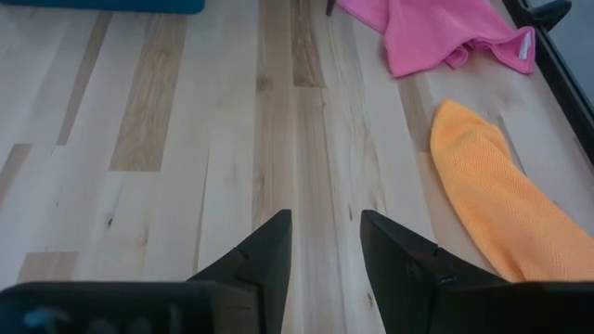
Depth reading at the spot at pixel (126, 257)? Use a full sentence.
The camera's distance to the spot at pixel (126, 257) comes out to 24.7 cm.
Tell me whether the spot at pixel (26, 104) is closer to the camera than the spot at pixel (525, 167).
Yep.
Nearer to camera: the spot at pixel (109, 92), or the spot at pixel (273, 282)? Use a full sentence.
The spot at pixel (109, 92) and the spot at pixel (273, 282) differ in depth, and the closer of them is the spot at pixel (273, 282).
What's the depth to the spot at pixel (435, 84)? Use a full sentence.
The z-distance from the camera to the spot at pixel (435, 84) is 38.5 cm.
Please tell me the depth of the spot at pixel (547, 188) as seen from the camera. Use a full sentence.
Seen from the camera, the spot at pixel (547, 188) lies at a depth of 33.3 cm.
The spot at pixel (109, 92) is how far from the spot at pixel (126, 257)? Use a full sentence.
The actual distance between the spot at pixel (126, 257) and the spot at pixel (109, 92) is close to 17.9 cm.
